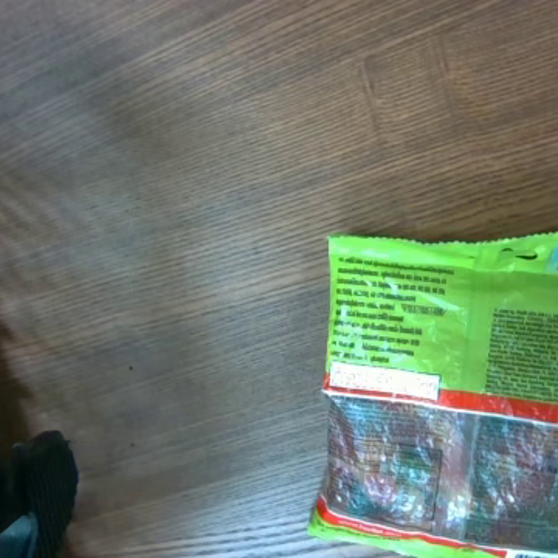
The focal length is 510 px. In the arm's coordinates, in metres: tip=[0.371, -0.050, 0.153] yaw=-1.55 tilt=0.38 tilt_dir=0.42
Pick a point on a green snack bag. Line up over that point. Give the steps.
Green snack bag: pixel (479, 327)
Going straight down, the gripper lands at: (373, 325)
Offset right in the image ≈ 0.047 m
Offset up in the image ≈ 0.001 m
Image right, in the arm's axes = (cos(yaw), sin(yaw)) = (cos(-1.55), sin(-1.55)) = (0.021, -1.000)
Image up, in the arm's axes = (-sin(yaw), cos(yaw)) = (1.000, 0.021)
Move = offset right * image right + offset up * image up = 0.047 * (0.021, -1.000) + 0.001 * (1.000, 0.021) = (0.002, -0.047) m
Target = tip + move = (0.371, -0.050) + (0.002, -0.047) = (0.373, -0.097) m
Distance to move = sqrt(0.002^2 + (-0.047)^2) = 0.047 m
Lined up already (within 0.02 m)? 0.047 >= 0.02, so no
